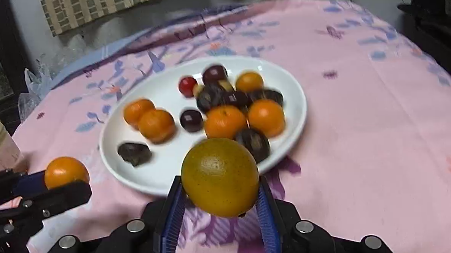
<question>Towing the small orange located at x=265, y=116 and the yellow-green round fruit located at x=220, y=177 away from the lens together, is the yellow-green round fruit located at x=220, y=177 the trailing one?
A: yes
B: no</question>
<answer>A: yes</answer>
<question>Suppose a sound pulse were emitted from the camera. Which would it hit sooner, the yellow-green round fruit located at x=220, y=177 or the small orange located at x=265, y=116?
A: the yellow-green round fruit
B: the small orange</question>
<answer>A: the yellow-green round fruit</answer>
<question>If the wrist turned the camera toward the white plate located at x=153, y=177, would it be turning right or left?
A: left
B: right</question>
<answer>A: left</answer>
